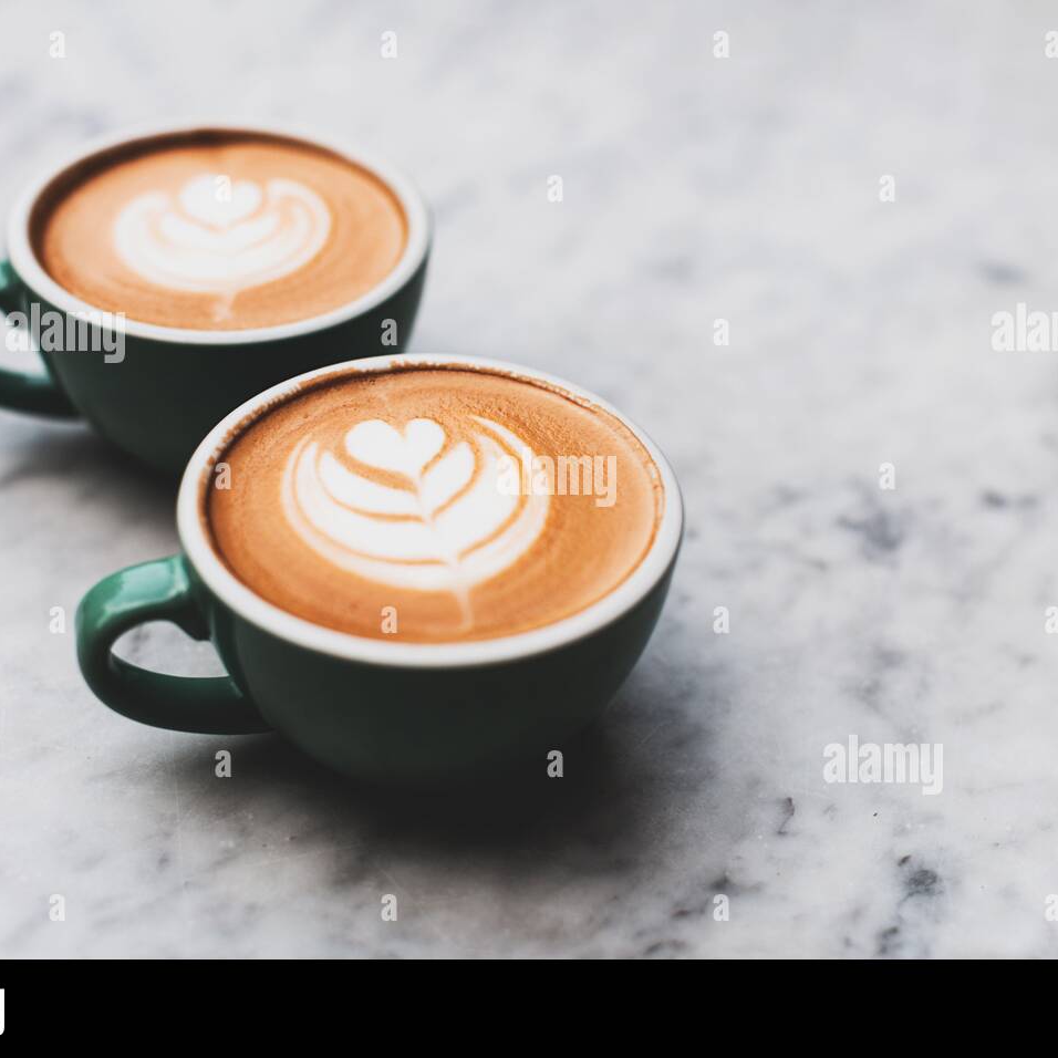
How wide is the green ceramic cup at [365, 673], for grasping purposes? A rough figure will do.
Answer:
approximately 11 cm
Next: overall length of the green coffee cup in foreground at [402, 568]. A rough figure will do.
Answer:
approximately 12 cm
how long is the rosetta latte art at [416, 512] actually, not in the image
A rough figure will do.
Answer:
approximately 5 cm
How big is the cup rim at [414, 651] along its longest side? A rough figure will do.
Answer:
approximately 9 cm
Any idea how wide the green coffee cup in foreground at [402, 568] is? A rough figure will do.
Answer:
approximately 8 cm
